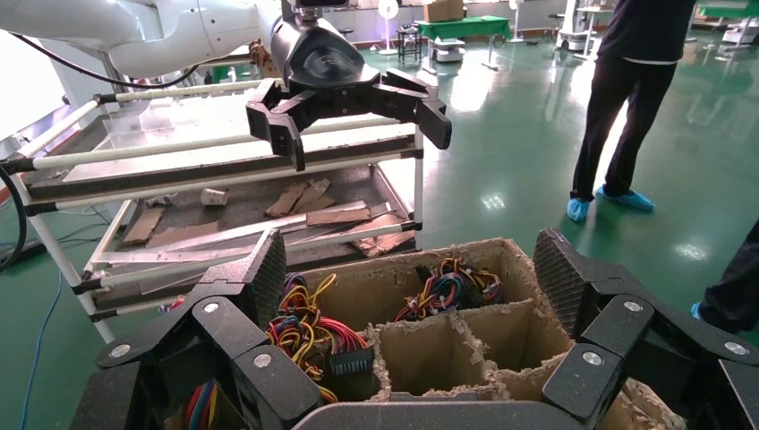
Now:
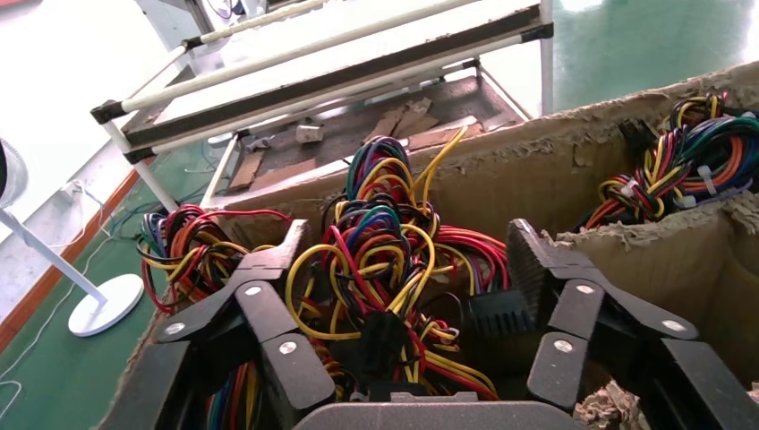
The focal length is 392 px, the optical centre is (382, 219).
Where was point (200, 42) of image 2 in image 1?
[114, 99]
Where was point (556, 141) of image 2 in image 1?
[386, 272]
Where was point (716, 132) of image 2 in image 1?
[446, 281]
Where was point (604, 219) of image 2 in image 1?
[402, 317]
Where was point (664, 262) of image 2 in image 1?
[424, 339]
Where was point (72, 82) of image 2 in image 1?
out of view
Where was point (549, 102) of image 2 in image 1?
[419, 202]
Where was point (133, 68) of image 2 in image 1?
[9, 92]
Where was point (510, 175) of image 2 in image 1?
[362, 287]
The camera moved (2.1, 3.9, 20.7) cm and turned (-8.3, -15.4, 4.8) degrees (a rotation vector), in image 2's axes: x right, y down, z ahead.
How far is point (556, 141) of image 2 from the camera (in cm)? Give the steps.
In image 1: (386, 272)
Lens distortion: small
Corrected for the turn = (386, 272) rotated by (8.3, 15.4, -4.8) degrees = (496, 211)
Disparity in y = 211 - 141 = 70 px
Pixels from centre = 211 - 219 = -8 px
Depth = (focal length * move down - pixels from centre * move ahead) / disparity = (392 * 3.9 - (-8) * 20.7) / 70 = (1528.8 - (-165.6)) / 70 = 1694.4 / 70 = 24.2 cm
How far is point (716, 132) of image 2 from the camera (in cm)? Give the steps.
In image 1: (446, 281)
Lens distortion: small
Corrected for the turn = (446, 281) rotated by (8.3, 15.4, -4.8) degrees = (564, 216)
Disparity in x = 564 - 716 = -152 px
Pixels from centre = 564 - 382 = 182 px
Depth = (focal length * move right - pixels from centre * move ahead) / disparity = (392 * 2.1 - 182 * 20.7) / (-152) = (823.2 - 3767.4) / (-152) = -2944.2 / (-152) = 19.4 cm
